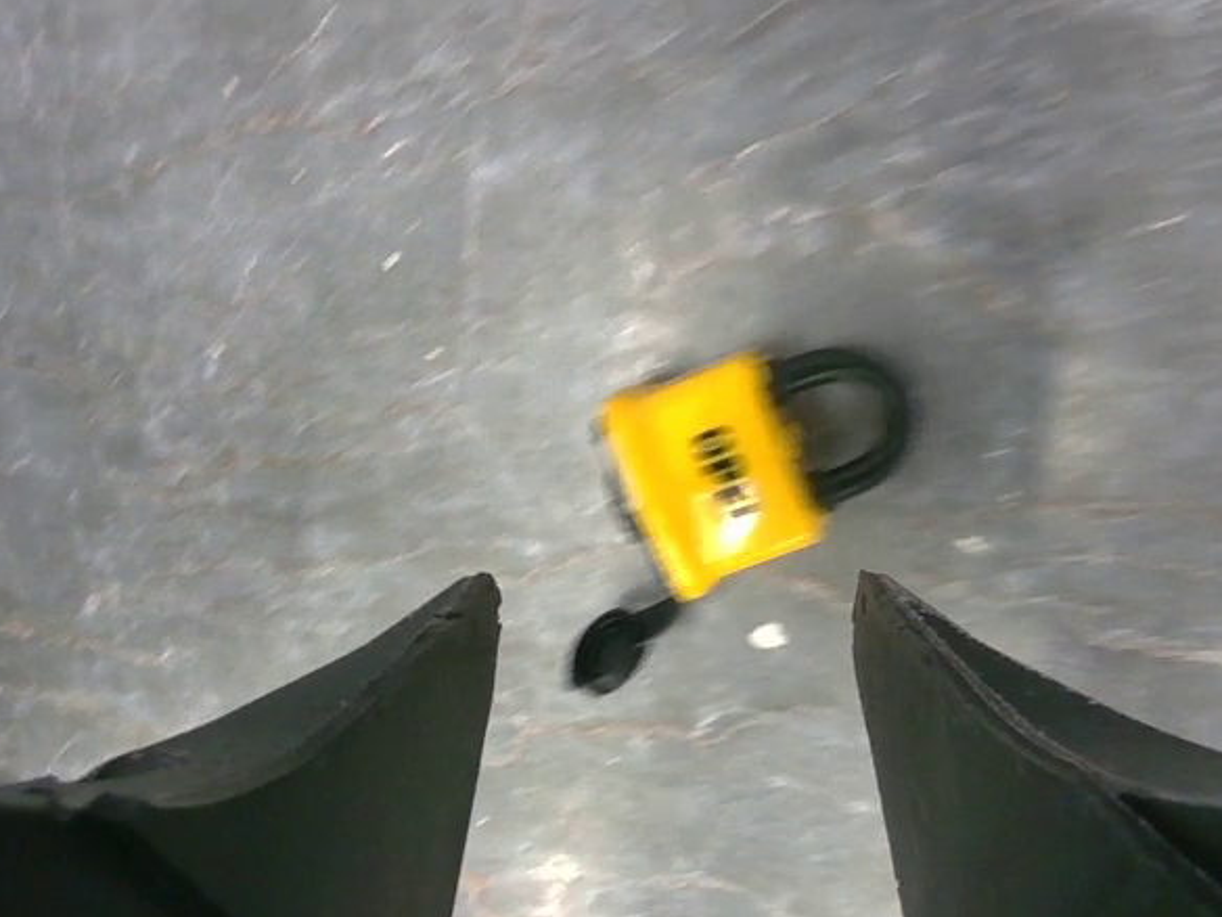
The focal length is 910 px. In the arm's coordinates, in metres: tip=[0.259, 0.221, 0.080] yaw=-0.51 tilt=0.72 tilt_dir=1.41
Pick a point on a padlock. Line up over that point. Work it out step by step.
Padlock: pixel (714, 476)
Spot straight below the gripper: (738, 524)
Offset right in the image ~ -0.005 m
Offset up in the image ~ 0.010 m
Image right, in the arm's axes = (cos(yaw), sin(yaw)) = (cos(-0.51), sin(-0.51)) = (0.873, -0.488)
Image up, in the arm's axes = (-sin(yaw), cos(yaw)) = (0.488, 0.873)
Move = offset right * image right + offset up * image up = -0.005 * (0.873, -0.488) + 0.010 * (0.488, 0.873) = (0.001, 0.011) m
Target = tip + move = (0.259, 0.221) + (0.001, 0.011) = (0.260, 0.232) m
Distance to move = sqrt(0.001**2 + 0.011**2) = 0.011 m
Lined up already (within 0.02 m)? 0.011 < 0.02, so yes
